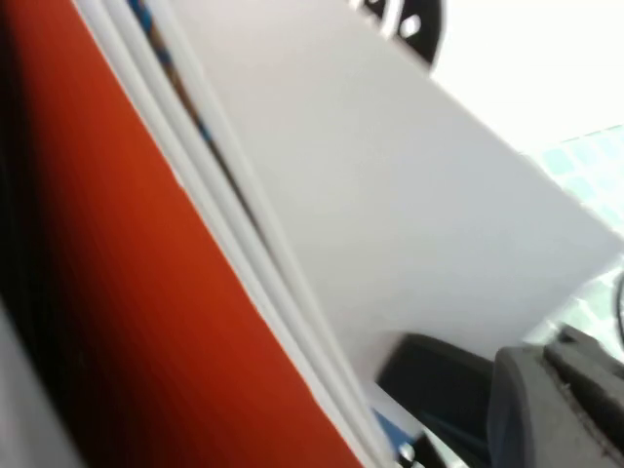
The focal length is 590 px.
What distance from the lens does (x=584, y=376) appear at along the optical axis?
0.326 ft

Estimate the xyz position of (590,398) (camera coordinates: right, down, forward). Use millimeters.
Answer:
(44, 25, 95)

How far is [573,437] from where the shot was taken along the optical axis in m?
0.081

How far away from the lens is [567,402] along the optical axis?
0.299 ft

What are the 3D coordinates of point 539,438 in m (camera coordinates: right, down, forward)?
(0.031, 0.027, 0.082)

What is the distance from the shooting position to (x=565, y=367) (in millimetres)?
103

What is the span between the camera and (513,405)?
0.324 feet

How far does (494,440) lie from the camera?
0.369 feet

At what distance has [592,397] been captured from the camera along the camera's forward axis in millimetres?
95

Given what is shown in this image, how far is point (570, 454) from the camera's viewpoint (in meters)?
0.077

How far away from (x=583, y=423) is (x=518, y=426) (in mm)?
11

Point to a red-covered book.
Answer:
[137, 293]
